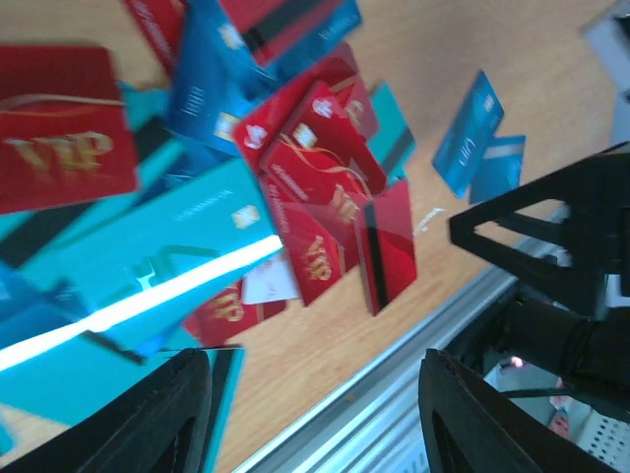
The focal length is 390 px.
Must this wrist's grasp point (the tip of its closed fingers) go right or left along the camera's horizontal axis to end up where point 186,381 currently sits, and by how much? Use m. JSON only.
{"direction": "left", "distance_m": 0.023}

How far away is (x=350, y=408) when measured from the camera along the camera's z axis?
0.29 meters

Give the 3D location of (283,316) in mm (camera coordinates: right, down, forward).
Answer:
(-17, 48, 225)

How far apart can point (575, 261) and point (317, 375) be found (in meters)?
0.17

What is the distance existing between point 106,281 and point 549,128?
15.98 inches

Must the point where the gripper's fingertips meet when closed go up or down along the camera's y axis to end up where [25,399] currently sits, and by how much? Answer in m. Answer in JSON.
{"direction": "down", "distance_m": 0.032}

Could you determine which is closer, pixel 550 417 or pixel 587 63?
pixel 587 63

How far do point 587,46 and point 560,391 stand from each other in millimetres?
337

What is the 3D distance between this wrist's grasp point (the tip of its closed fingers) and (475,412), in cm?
4.6

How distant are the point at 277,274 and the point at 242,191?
52 mm

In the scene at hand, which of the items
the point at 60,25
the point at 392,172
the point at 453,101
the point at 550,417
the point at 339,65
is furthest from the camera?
the point at 550,417

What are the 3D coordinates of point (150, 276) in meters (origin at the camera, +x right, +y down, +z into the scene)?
(-0.070, 0.018, 0.166)

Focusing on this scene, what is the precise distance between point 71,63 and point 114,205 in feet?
0.17

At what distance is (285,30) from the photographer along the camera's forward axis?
0.575 feet

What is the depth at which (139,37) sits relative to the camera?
0.484 ft

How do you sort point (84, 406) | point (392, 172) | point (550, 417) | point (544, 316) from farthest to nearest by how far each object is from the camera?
1. point (550, 417)
2. point (544, 316)
3. point (392, 172)
4. point (84, 406)

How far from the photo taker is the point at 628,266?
0.469 feet

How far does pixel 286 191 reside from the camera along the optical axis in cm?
19.3

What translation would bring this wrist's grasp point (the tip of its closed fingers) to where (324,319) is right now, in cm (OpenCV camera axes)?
(0.7, 2.1, 15.1)

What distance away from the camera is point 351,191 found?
0.736 feet

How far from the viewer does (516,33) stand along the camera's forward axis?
303mm

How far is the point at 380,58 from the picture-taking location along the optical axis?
224 mm

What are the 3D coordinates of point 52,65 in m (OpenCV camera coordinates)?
(-0.090, -0.058, 0.132)

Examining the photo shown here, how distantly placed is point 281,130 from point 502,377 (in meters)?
0.40

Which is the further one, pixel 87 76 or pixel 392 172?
pixel 392 172

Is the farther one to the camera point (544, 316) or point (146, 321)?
point (544, 316)

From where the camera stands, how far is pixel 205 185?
0.17 metres
